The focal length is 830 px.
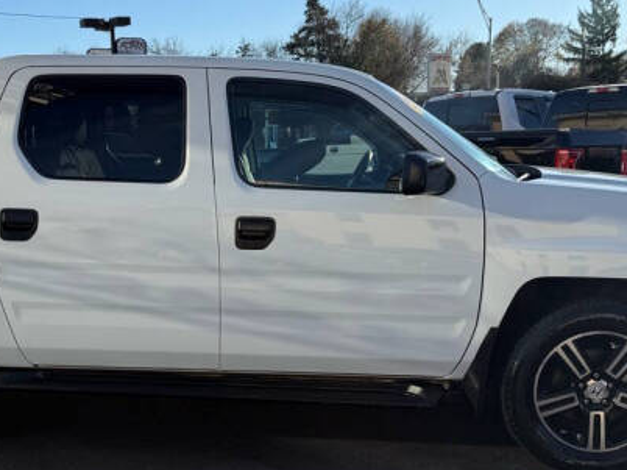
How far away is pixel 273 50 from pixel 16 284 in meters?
57.2

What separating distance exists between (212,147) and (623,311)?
2.05 metres

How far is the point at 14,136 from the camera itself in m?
3.88

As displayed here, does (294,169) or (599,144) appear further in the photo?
(599,144)

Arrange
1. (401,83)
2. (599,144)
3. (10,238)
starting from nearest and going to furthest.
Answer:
1. (10,238)
2. (599,144)
3. (401,83)

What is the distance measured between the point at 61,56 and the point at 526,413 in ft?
9.35

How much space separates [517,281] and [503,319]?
0.67 ft

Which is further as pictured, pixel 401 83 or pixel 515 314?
pixel 401 83

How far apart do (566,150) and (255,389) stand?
5.72m

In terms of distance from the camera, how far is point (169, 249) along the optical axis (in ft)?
12.6

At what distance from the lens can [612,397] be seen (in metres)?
4.12

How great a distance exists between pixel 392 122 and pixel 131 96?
126cm

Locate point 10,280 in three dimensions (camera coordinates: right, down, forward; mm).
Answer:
(-1463, 215, 3844)

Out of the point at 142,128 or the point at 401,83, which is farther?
the point at 401,83

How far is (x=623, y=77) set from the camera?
60.2m

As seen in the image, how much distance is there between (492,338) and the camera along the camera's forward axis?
13.1ft

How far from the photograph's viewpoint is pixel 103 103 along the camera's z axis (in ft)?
13.2

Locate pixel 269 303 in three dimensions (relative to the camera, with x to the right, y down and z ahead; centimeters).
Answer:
(-21, 32, 389)

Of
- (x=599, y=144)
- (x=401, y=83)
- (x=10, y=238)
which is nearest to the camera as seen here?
(x=10, y=238)

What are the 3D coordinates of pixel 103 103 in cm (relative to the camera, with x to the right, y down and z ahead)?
(-103, -65, 401)

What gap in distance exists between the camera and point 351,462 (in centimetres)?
418

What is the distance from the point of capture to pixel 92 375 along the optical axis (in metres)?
4.01

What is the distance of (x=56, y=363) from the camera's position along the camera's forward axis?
13.0 feet
